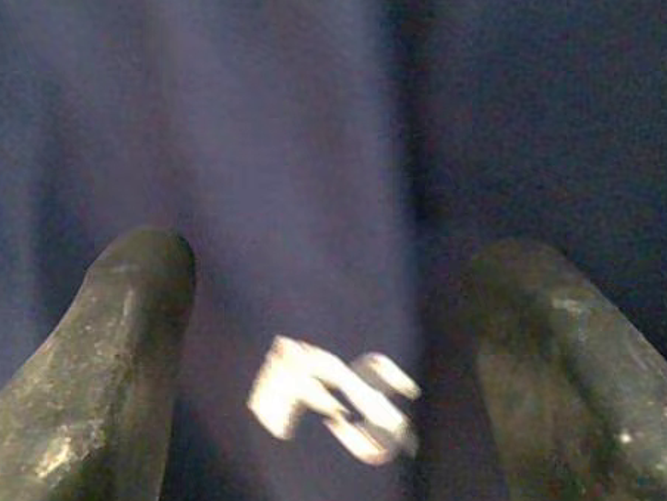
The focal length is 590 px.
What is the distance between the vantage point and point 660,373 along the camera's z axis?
2.72 inches

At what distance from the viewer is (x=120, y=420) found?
0.060m

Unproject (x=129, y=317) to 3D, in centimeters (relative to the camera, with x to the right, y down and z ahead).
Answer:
(-2.4, 0.8, 6.9)

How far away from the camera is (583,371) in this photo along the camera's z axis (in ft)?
0.230

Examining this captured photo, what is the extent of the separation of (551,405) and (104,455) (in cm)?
5.2

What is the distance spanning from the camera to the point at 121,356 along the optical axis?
0.064m

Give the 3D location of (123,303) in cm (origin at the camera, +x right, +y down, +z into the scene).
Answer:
(-2.6, 0.7, 7.1)

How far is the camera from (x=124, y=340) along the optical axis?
0.065 m

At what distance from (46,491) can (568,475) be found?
5.7cm

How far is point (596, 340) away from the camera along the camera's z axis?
0.073 m

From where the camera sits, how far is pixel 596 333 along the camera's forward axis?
0.074m

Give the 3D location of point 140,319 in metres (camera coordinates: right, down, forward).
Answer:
(-0.023, 0.008, 0.070)

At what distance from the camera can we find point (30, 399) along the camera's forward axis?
2.33 inches

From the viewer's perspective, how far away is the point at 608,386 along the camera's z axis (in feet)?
0.220

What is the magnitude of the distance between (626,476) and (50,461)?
56 mm
